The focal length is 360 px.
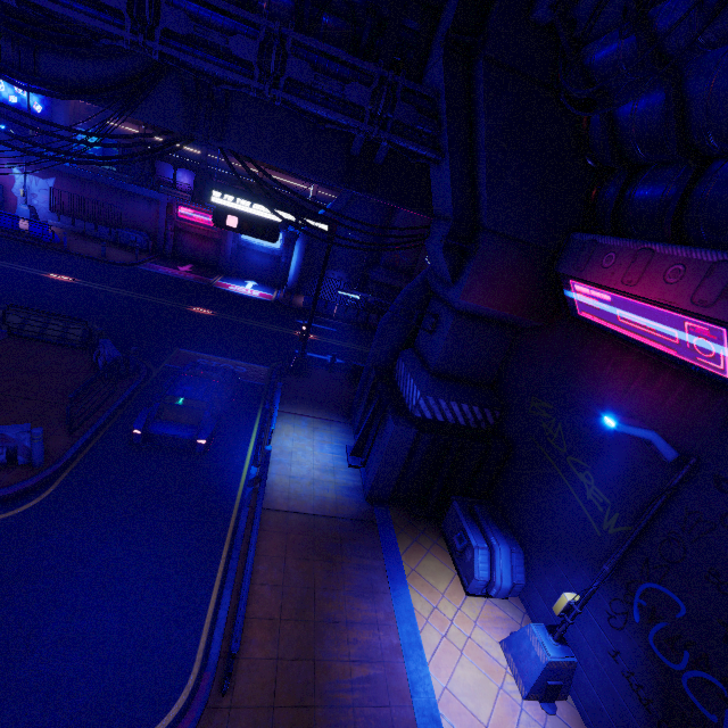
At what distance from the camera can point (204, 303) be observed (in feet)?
76.5

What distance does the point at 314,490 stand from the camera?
35.7 ft

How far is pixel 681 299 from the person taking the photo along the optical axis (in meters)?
6.12

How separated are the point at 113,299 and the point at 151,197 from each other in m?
13.8

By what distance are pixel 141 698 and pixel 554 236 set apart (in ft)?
40.6

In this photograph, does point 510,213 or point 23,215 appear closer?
point 510,213

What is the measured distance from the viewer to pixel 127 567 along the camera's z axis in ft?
24.9

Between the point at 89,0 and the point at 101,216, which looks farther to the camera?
the point at 101,216

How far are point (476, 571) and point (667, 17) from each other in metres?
10.8

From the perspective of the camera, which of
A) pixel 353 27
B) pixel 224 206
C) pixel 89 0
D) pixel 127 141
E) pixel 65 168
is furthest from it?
pixel 127 141

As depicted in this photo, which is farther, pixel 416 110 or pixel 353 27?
pixel 353 27

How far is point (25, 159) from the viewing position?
2686 cm

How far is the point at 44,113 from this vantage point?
118 ft

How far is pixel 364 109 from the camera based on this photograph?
869 centimetres

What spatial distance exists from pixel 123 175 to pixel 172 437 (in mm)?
28544

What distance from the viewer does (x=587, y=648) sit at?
7.52m

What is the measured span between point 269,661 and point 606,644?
21.5 feet

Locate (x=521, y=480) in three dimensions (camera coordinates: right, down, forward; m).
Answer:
(4.50, 3.33, 10.39)

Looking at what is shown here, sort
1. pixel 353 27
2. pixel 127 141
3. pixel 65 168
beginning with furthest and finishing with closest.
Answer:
1. pixel 127 141
2. pixel 65 168
3. pixel 353 27

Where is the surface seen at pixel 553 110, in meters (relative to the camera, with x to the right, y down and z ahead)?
(4.12, -5.51, 7.92)

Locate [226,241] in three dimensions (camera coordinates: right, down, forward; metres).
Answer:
(-11.63, -10.37, 30.88)

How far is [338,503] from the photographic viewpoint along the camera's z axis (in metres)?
10.7

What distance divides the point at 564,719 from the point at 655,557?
3794mm
